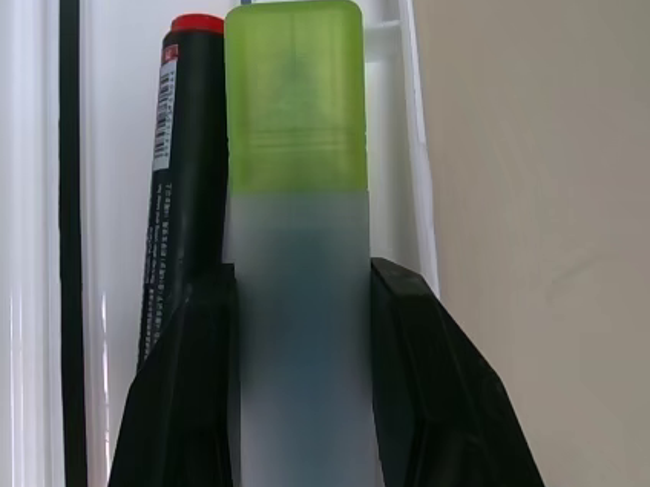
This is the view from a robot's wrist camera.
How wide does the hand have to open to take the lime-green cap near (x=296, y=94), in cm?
About 2.5 cm.

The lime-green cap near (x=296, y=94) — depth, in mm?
About 110 mm.

